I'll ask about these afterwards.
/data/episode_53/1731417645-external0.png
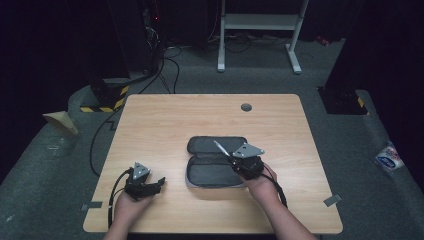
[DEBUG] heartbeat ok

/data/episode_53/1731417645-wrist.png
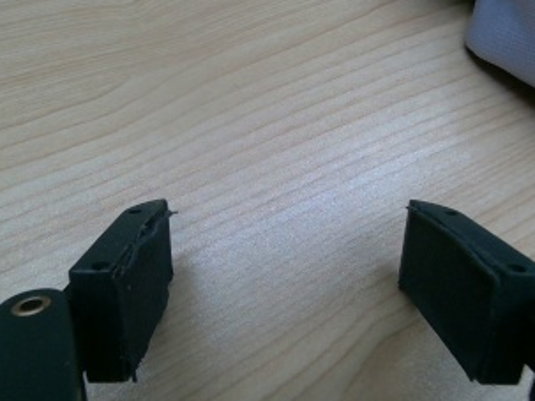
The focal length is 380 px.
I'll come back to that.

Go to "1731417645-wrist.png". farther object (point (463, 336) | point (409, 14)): Point (409, 14).
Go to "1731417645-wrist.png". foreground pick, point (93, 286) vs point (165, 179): Point (93, 286).
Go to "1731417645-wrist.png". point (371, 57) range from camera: 15.5 centimetres.
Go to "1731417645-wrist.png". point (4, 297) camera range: 10.1 centimetres.
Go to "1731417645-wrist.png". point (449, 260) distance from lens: 7.7 centimetres.
